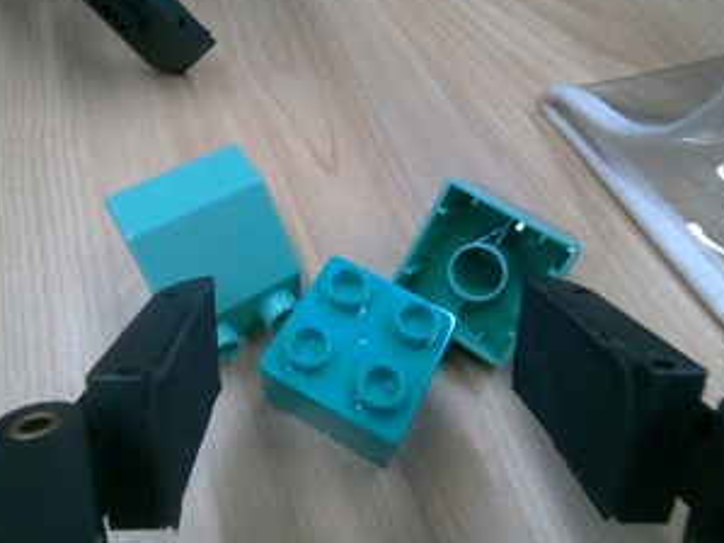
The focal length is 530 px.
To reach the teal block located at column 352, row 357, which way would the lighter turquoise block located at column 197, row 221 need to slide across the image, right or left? right
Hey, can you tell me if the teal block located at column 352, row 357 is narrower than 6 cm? Yes
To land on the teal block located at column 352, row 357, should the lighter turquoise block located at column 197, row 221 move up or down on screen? down
